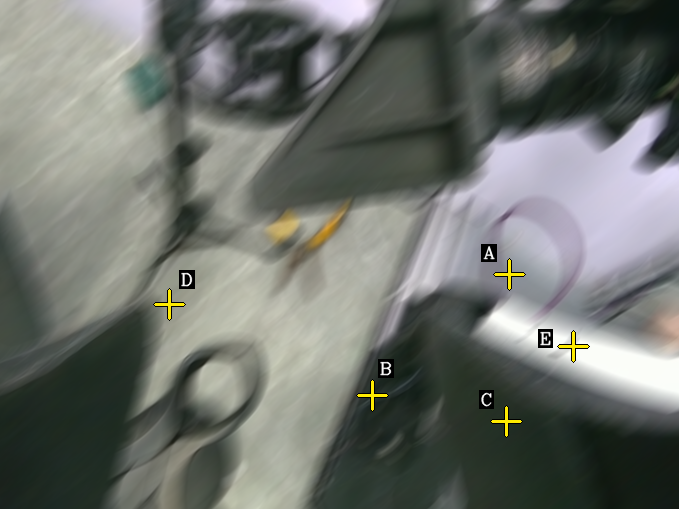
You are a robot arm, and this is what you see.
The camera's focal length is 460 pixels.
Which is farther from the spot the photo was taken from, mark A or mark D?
Mark A
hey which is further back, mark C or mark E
Mark E
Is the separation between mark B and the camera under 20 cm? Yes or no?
No
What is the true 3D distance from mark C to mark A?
Approx. 62 cm
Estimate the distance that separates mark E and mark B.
Approx. 21 cm
